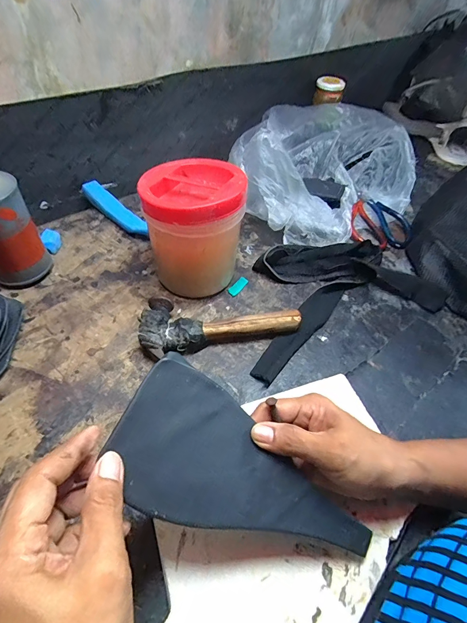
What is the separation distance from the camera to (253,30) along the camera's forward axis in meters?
0.577

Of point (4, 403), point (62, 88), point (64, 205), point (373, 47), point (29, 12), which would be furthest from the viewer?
point (373, 47)

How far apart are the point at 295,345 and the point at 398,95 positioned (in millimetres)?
888

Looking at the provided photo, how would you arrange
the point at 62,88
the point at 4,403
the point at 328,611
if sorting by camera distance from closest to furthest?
the point at 328,611
the point at 4,403
the point at 62,88

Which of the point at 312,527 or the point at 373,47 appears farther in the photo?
the point at 373,47

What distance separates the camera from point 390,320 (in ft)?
1.480

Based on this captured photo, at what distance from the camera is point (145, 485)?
0.689 ft

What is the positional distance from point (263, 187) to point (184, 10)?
0.969 feet

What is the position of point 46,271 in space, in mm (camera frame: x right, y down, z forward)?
(-257, -55, 459)

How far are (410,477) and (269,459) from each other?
105mm

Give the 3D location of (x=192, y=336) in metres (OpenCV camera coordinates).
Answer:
(-0.046, 0.028, 0.378)

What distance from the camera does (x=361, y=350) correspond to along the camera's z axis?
0.414 metres

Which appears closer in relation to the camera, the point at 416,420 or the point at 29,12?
the point at 416,420

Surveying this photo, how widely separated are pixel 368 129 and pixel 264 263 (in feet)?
1.278

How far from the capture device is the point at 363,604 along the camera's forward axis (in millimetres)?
242

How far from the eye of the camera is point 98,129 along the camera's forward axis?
0.532 meters

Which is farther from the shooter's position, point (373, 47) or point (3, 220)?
point (373, 47)

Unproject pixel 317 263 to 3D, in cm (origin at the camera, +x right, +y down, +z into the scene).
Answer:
(12.5, -7.1, 49.5)

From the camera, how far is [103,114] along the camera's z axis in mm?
519

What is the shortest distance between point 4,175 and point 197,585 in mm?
442

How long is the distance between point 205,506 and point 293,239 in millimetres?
396

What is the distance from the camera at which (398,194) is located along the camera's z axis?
0.596m

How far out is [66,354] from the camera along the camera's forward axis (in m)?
0.385
